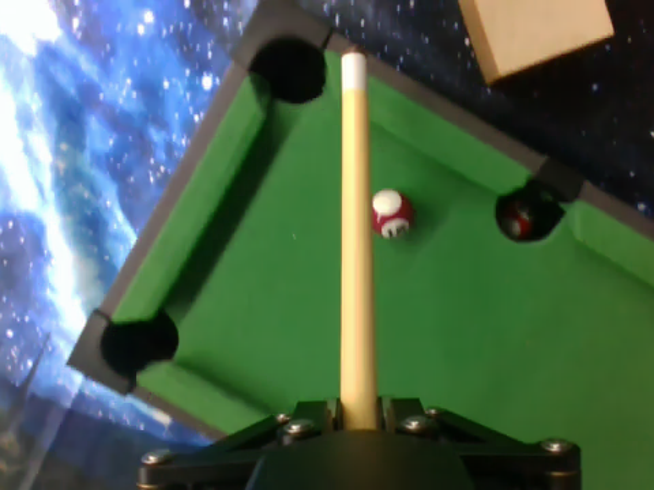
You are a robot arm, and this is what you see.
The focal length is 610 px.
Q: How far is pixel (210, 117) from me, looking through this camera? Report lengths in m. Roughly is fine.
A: Looks like 0.31 meters.
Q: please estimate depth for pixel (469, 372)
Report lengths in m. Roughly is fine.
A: About 0.34 meters from the camera.
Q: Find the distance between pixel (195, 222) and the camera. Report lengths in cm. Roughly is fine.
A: Looks like 33 centimeters.
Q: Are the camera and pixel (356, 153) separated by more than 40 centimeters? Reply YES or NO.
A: NO
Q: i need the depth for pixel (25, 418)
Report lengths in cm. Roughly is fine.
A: Depth: 44 centimeters.
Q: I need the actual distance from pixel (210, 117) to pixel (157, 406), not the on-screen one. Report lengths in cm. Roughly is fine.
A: approx 16 centimeters
